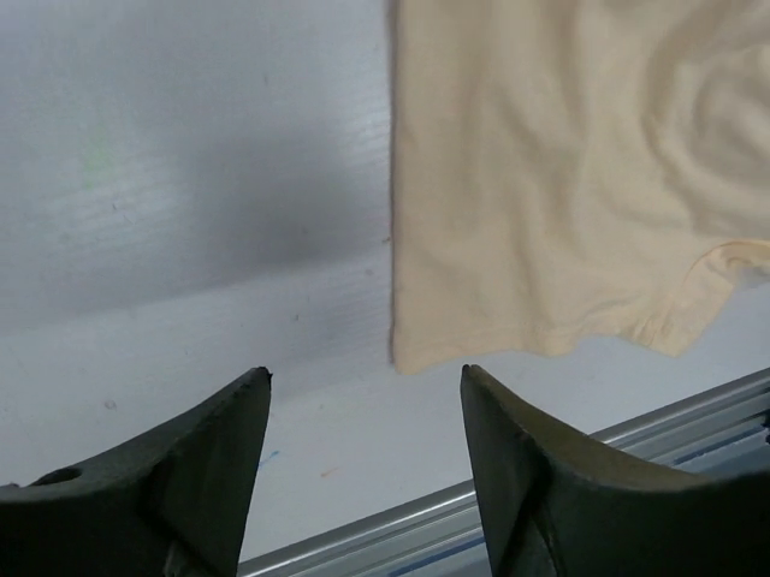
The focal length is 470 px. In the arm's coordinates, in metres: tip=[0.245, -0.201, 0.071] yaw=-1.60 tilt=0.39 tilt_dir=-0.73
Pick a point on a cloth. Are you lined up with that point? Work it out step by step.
Cloth: pixel (581, 173)
Spot straight below the gripper: (335, 281)
Gap right in the image ≈ 0.109 m
Gap up in the image ≈ 0.038 m
Image right, in the arm's axes = (cos(yaw), sin(yaw)) = (cos(-1.60), sin(-1.60)) = (-0.029, -1.000)
Image up, in the arm's axes = (-sin(yaw), cos(yaw)) = (1.000, -0.029)
Move = gap right × image right + gap up × image up = 0.109 × (-0.029, -1.000) + 0.038 × (1.000, -0.029) = (0.035, -0.110) m
New position = tip + move = (0.245, -0.201) + (0.035, -0.110) = (0.280, -0.311) m
Length of the move = √(0.035² + (-0.110)²) = 0.115 m
Lined up (within 0.02 m)? 0.115 ≥ 0.02, so no
